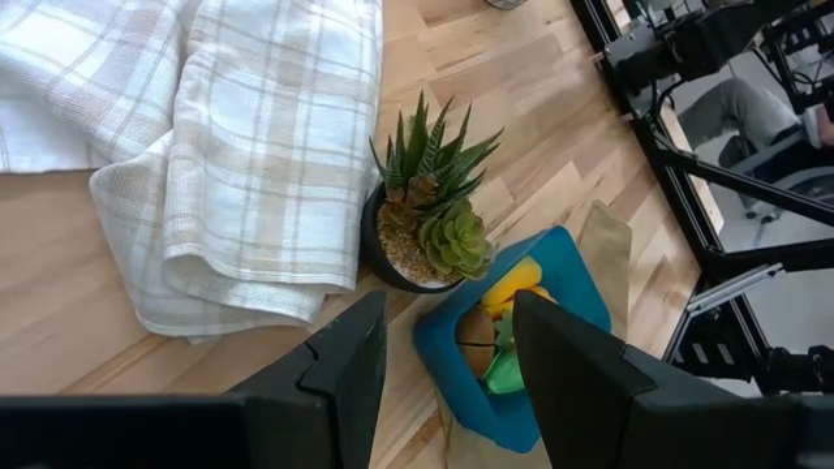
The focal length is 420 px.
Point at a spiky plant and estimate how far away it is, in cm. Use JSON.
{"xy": [426, 170], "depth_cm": 30.0}
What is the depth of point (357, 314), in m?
0.09
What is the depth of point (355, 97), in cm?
34.5
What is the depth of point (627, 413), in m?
0.06
